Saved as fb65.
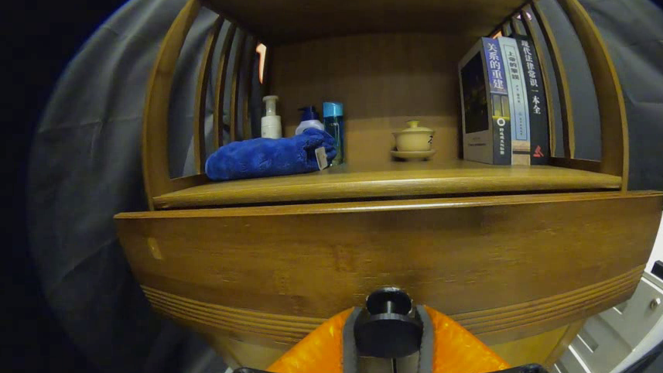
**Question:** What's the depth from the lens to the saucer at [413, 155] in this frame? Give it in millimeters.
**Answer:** 452

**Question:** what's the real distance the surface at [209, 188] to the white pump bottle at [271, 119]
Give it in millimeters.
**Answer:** 304

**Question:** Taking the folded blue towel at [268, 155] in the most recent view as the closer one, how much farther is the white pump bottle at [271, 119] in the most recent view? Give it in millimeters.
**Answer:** 207

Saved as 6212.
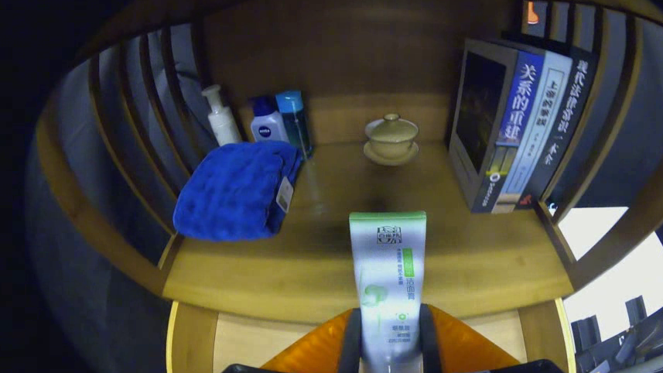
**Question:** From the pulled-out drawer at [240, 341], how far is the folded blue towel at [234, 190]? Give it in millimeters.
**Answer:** 274

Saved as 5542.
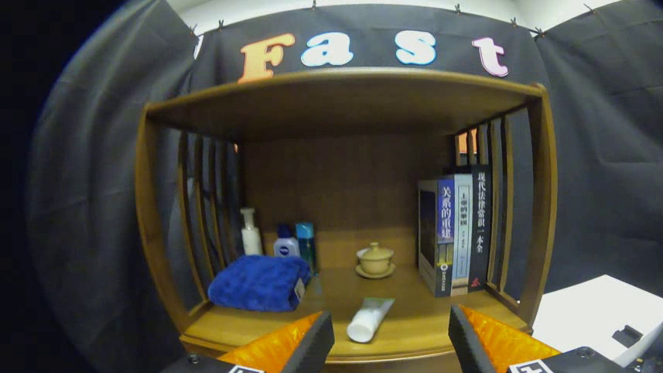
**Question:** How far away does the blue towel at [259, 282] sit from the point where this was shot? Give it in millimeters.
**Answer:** 425

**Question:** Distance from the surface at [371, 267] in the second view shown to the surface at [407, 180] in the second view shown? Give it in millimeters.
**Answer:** 295

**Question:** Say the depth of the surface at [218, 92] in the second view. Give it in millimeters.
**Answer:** 392

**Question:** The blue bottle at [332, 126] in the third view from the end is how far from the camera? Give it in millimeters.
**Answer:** 509

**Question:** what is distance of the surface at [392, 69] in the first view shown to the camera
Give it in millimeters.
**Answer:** 519

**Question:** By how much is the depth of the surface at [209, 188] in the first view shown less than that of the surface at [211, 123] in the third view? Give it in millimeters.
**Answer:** 120

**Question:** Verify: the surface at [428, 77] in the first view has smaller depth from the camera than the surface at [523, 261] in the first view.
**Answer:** Nope.

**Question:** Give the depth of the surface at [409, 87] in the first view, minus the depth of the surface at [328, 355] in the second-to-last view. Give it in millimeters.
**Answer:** 441

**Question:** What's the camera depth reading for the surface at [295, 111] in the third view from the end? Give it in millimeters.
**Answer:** 580

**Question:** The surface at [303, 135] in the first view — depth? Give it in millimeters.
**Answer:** 404

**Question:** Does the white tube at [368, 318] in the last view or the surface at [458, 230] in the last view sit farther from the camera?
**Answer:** surface at [458, 230] in the last view

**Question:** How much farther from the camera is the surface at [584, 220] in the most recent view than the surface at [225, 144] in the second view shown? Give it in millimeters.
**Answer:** 268

